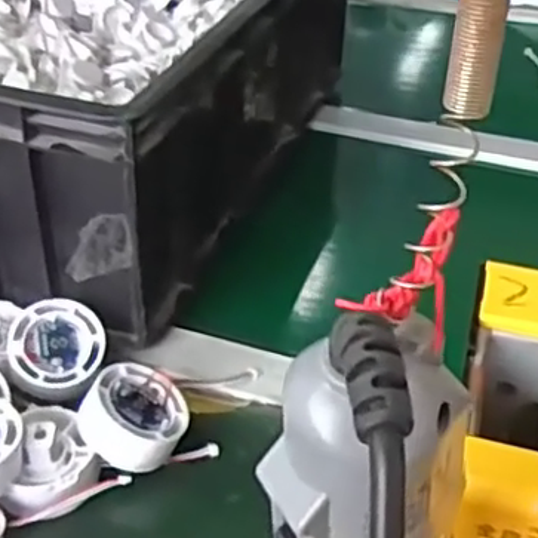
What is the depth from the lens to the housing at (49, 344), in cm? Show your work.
Opposite edges: (56, 298), (56, 403)
Actual size parallel to the image plane ≈ 6.2 cm
Size in the image = 403 - 298 = 105 px
Focal length ≈ 850 px
Depth = focal length * actual size / size in the image = 850 * 6.2 / 105 = 50.2 cm
